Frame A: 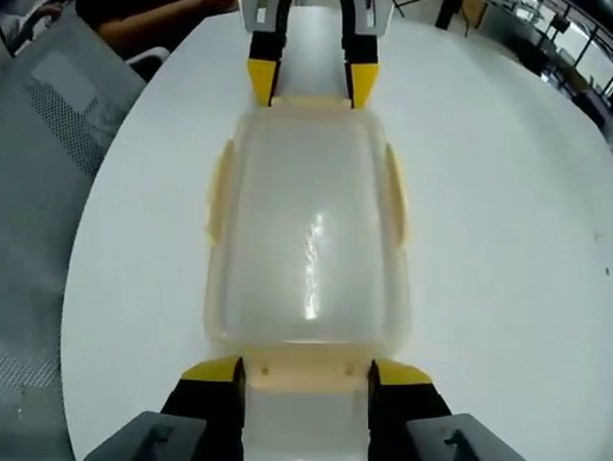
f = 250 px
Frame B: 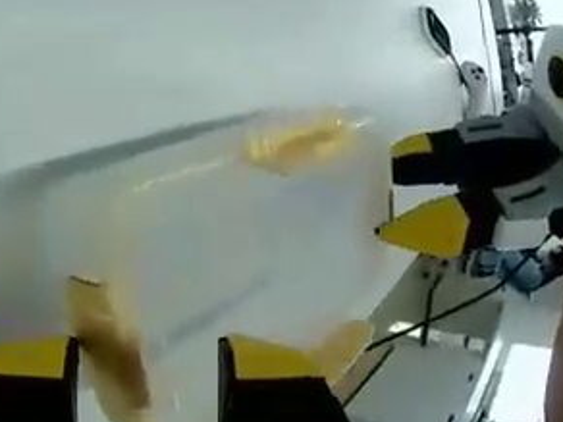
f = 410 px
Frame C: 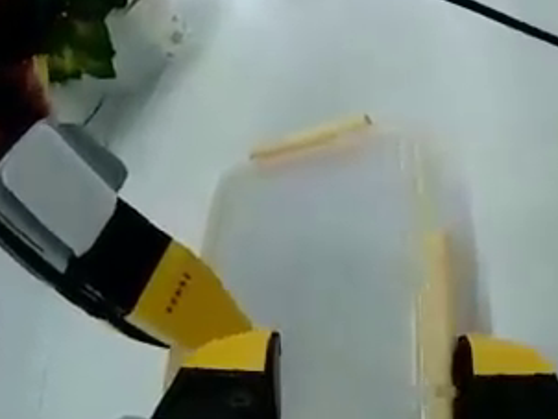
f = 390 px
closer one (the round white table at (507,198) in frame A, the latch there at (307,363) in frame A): The latch there
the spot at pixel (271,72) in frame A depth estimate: 154 mm
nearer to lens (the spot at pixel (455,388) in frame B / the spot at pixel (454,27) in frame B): The spot at pixel (454,27) in frame B
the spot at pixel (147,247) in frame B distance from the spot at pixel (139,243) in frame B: 5 mm
